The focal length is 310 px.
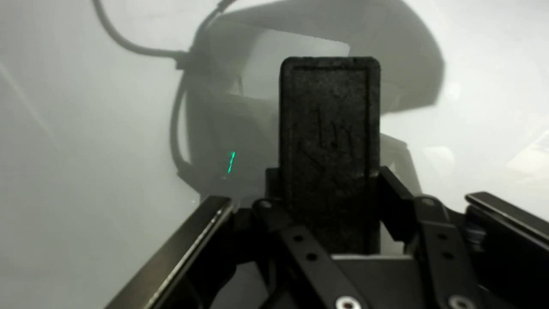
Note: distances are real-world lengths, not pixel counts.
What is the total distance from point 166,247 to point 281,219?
38mm

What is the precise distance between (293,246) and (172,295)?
0.034 meters

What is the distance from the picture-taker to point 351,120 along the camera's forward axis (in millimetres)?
161

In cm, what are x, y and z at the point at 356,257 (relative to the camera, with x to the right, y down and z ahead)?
(2.5, 3.1, 9.6)

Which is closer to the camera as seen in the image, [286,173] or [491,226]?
[491,226]

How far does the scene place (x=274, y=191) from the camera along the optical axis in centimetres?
13.7

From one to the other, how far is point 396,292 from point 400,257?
17mm

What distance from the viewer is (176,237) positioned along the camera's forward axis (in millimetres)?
101

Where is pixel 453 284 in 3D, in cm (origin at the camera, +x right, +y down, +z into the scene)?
(4.2, 3.1, 7.4)

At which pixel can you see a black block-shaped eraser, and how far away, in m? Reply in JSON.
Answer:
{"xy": [329, 120], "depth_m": 0.161}

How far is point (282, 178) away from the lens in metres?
0.153

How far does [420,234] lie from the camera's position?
9.8 cm

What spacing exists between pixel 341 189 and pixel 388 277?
0.073m

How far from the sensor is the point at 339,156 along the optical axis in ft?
0.525

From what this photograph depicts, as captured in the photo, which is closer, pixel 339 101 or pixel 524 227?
pixel 524 227

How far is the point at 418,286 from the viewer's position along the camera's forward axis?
8.4cm

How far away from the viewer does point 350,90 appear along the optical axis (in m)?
0.161
